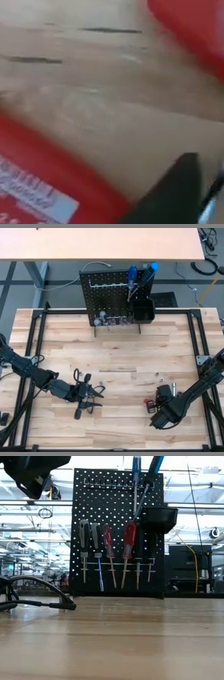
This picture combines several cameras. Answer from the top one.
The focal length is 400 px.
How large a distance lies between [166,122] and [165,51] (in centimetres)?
1.7

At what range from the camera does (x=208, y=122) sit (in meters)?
0.093

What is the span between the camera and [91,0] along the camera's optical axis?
9.4 cm

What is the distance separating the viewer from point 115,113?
0.314 feet

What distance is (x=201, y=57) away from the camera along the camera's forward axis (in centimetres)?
8.3

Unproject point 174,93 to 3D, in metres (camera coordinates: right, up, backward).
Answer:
(0.015, 0.004, -0.094)

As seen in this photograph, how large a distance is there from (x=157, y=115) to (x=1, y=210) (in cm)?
4.0

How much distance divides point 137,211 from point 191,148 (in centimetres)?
2.9

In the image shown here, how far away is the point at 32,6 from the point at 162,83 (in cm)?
3.5

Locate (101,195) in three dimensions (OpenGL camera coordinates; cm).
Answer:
(-0.2, -1.9, -9.1)

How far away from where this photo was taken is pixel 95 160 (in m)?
0.097

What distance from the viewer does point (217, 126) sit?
3.67 inches

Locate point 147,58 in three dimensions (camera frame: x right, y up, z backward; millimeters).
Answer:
(9, 13, -93)

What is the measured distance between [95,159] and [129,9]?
3.7 centimetres

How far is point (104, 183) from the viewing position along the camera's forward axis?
94 mm

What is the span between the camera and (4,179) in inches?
3.54

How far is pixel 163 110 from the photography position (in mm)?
94
